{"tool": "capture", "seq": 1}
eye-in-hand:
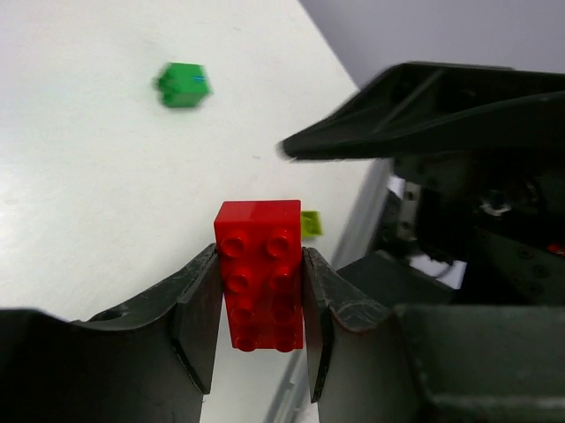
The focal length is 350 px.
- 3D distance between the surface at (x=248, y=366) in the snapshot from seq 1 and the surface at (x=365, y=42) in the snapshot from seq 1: 59.2 centimeters
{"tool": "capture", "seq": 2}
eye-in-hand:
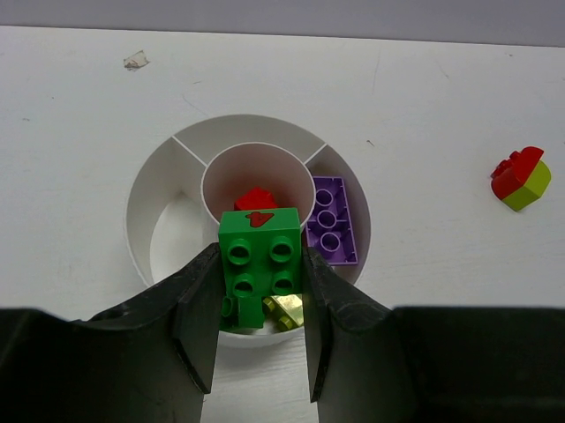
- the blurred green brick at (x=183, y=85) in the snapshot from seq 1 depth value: 33.6 centimeters
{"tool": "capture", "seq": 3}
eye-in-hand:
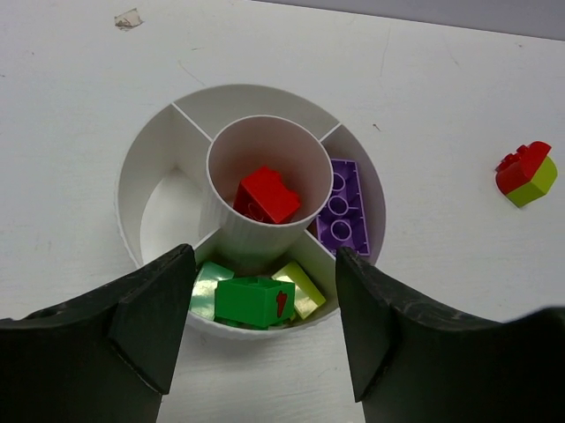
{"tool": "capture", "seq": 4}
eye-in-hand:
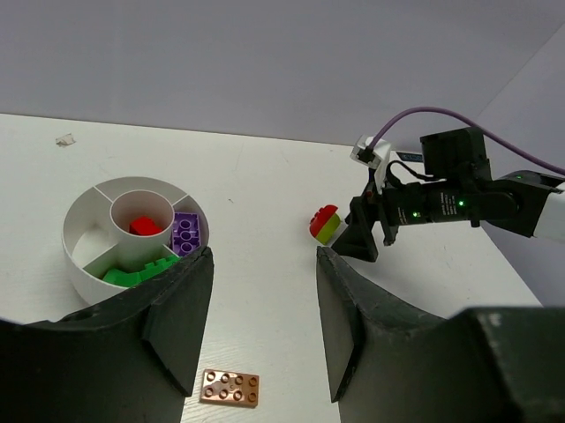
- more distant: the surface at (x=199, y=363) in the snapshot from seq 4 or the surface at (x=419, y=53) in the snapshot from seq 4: the surface at (x=419, y=53) in the snapshot from seq 4
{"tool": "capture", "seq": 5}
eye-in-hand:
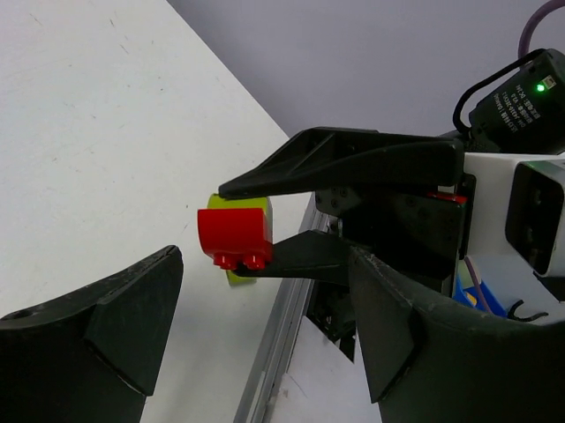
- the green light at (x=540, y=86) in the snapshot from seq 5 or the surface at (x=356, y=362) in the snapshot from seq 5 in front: the green light at (x=540, y=86) in the snapshot from seq 5
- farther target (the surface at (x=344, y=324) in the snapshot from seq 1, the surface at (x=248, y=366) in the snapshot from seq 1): the surface at (x=248, y=366) in the snapshot from seq 1
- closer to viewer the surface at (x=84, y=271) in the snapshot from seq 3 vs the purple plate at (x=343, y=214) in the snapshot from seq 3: the purple plate at (x=343, y=214) in the snapshot from seq 3
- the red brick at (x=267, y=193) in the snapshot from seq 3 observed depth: 19.1 centimeters
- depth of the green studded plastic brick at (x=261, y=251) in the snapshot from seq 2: 13.7 centimeters
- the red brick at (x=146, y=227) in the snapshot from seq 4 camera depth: 37.1 centimeters
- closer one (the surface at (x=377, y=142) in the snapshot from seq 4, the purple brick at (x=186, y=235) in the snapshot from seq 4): the purple brick at (x=186, y=235) in the snapshot from seq 4
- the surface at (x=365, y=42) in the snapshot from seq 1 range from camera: 64.1 centimeters
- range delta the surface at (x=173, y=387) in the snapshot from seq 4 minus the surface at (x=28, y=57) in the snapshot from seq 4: -37.4 centimeters
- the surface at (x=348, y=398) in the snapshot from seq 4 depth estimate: 8.3 centimeters
